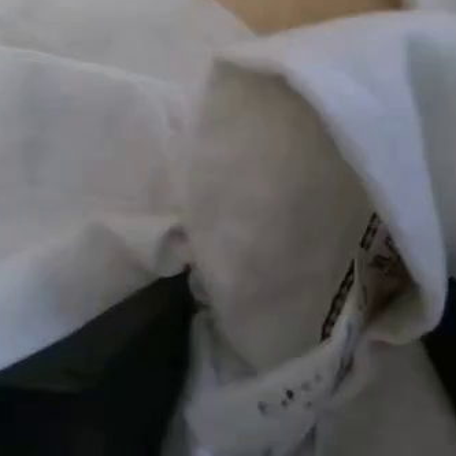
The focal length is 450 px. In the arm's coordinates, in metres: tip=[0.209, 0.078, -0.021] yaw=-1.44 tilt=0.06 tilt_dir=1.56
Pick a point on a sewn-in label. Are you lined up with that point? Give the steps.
Sewn-in label: at (347, 299)
Spot straight below the gripper: (306, 286)
Offset right in the image ≈ 0.007 m
Offset up in the image ≈ 0.010 m, ignoring height (the point only appears below the landing spot because of the viewpoint)
Image right, in the arm's axes = (cos(yaw), sin(yaw)) = (cos(-1.44), sin(-1.44)) = (0.130, -0.991)
Image up, in the arm's axes = (-sin(yaw), cos(yaw)) = (0.991, 0.130)
Move = offset right × image right + offset up × image up = 0.007 × (0.130, -0.991) + 0.010 × (0.991, 0.130) = (0.011, -0.006) m
Target = tip + move = (0.209, 0.078) + (0.011, -0.006) = (0.220, 0.072) m
Distance to move = √(0.011² + (-0.006)²) = 0.013 m
Lined up (within 0.02 m)? 0.013 < 0.02, so yes
